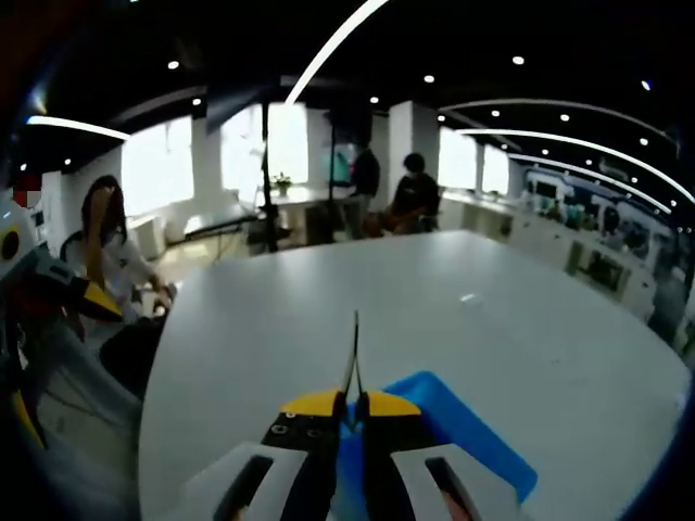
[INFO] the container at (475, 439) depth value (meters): 0.15
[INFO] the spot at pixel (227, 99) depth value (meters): 0.61
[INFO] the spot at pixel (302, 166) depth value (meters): 3.96
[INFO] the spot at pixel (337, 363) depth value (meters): 0.30
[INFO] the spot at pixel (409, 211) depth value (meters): 2.11
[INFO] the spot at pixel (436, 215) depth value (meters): 2.18
